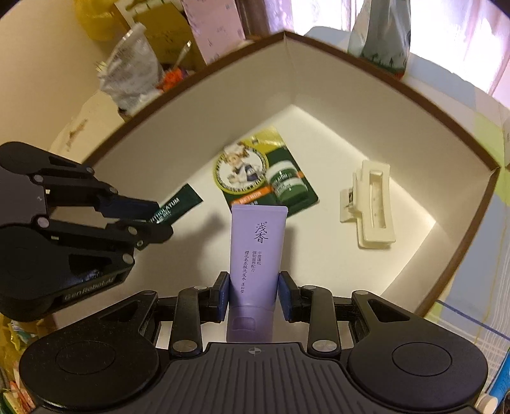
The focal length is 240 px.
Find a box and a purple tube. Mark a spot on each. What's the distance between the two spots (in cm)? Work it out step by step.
Box: at (375, 69), depth: about 15.2 cm
Purple tube: at (256, 248), depth: about 13.7 cm
Difference in the image plane: about 17.7 cm
Depth difference = 15.2 - 13.7 = 1.5 cm
Straight-line distance = sqrt(difference in the image plane^2 + depth difference^2) = sqrt(17.7^2 + 1.5^2) = 17.8 cm
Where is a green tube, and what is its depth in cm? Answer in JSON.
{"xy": [174, 207], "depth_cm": 18.7}
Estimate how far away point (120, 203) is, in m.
0.163
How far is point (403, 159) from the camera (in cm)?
19.7
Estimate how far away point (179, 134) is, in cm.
22.6
